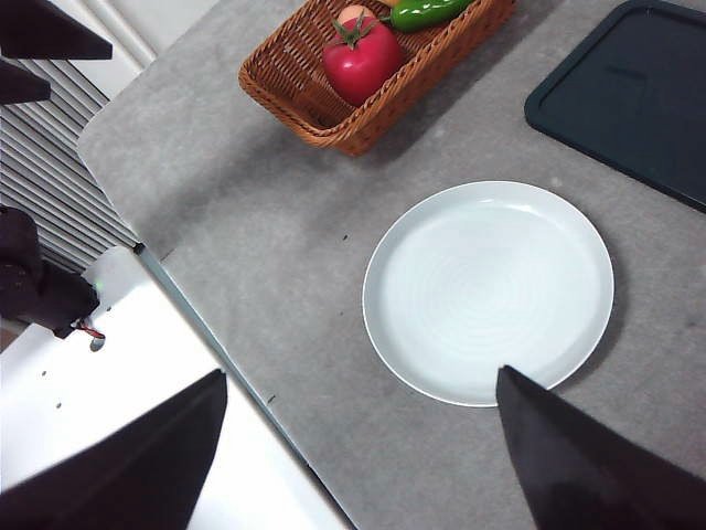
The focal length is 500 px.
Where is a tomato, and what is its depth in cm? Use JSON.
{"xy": [366, 54], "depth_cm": 45.7}
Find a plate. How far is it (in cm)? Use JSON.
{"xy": [491, 276], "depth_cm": 39.1}
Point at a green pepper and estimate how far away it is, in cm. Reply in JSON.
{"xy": [410, 19], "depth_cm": 52.0}
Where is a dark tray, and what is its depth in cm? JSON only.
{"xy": [623, 99], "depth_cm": 41.7}
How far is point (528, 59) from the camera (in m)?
0.480
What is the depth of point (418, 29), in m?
0.531
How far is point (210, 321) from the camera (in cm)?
47.7
